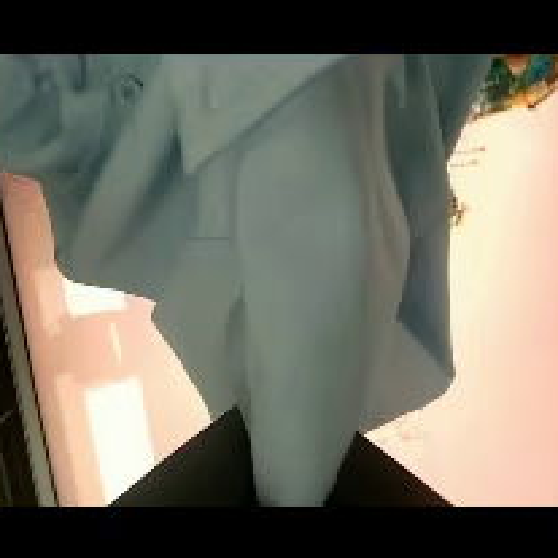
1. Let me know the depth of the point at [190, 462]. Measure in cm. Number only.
11.6
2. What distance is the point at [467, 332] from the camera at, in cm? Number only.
41.8
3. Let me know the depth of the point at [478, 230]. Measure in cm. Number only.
40.7
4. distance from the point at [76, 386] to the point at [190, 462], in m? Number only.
0.342
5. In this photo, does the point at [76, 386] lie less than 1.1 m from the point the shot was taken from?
yes
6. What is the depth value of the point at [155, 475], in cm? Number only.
10.9
